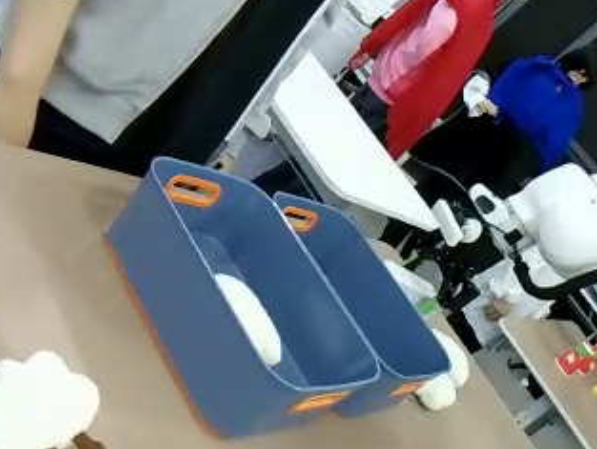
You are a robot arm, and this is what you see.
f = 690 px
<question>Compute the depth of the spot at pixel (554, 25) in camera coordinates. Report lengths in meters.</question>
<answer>Around 4.451 meters.</answer>
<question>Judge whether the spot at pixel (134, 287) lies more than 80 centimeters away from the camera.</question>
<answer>No.</answer>
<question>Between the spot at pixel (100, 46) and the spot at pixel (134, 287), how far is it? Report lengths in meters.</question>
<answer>Around 0.290 meters.</answer>
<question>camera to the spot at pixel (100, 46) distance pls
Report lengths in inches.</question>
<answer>Around 29.9 inches.</answer>
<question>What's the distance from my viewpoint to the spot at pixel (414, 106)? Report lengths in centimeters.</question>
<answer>Around 246.8 centimeters.</answer>
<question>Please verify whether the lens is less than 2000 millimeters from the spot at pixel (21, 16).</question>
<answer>Yes.</answer>
